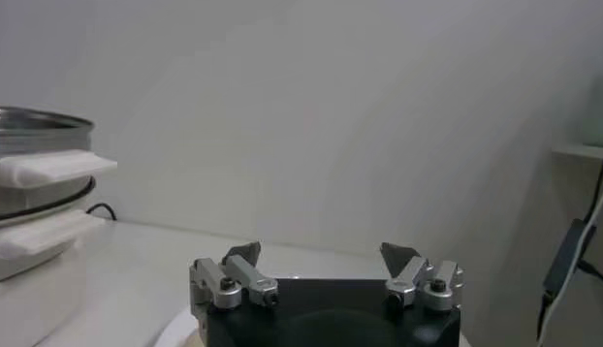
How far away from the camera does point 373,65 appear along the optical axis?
1.920ft

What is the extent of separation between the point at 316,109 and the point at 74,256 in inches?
17.09

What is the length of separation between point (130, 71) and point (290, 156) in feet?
1.145

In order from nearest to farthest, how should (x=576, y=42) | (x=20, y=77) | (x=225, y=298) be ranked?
(x=225, y=298), (x=576, y=42), (x=20, y=77)

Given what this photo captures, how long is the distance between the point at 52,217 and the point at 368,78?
0.511 m

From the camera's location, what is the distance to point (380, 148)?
612mm

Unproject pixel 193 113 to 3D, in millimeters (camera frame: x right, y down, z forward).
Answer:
(-210, -116, 621)

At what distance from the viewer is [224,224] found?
2.145ft

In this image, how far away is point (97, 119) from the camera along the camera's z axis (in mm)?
632

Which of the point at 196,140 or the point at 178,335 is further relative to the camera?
the point at 196,140

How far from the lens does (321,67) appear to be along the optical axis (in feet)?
1.940

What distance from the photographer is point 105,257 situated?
1.678ft

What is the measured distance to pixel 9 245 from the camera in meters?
0.249

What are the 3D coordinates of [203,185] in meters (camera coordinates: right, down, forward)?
(-0.198, 0.024, 0.642)

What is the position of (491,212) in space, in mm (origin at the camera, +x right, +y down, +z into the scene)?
(379, 78, 623)

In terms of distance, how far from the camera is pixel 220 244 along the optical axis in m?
0.621

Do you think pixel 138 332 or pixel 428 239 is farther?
pixel 428 239

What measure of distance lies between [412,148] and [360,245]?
22.1 centimetres

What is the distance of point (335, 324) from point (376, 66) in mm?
539

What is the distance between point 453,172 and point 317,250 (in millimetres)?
312

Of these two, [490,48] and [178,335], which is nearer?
[178,335]

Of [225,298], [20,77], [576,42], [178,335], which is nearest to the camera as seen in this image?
[225,298]

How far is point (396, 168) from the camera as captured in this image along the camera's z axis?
0.616m
